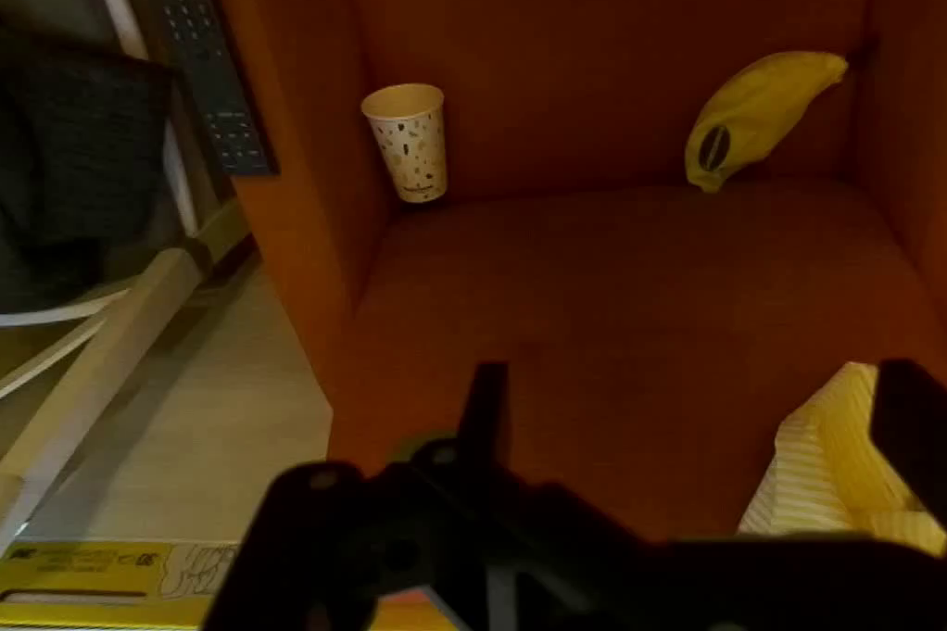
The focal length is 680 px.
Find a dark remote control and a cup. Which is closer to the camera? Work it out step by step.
Dark remote control: pixel (190, 18), depth ≈ 52.6 cm
Cup: pixel (404, 106), depth ≈ 75.8 cm
Depths: 52.6 < 75.8
Answer: dark remote control
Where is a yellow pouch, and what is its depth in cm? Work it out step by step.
Location: (751, 113)
Edges: (687, 179), (811, 52)
Apparent span = √((811 - 687)² + (179 - 52)²) = 177 px
Real span ≈ 18.8 cm
Distance from the camera = focal length · real span / apparent span = 680 · 18.8 / 177 = 72.2 cm
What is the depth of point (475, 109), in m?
0.78
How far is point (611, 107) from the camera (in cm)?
77.7
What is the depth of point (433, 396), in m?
0.63
